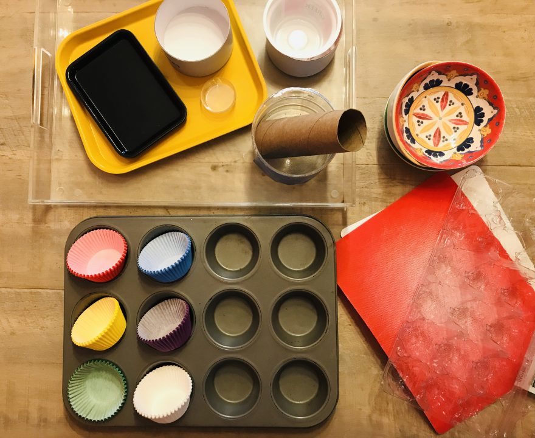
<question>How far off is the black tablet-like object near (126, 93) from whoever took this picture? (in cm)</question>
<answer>Roughly 71.0cm.</answer>
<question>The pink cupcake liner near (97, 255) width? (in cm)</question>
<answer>7.6cm, roughly.</answer>
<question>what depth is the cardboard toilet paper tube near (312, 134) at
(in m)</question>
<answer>It's roughly 0.589m from the lens.</answer>
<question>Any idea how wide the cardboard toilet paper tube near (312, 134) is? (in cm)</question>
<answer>That'd be about 4.1cm.</answer>
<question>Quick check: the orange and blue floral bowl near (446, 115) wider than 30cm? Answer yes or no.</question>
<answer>no</answer>
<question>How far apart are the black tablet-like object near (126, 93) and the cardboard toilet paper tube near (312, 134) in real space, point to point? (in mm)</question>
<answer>approx 256mm</answer>
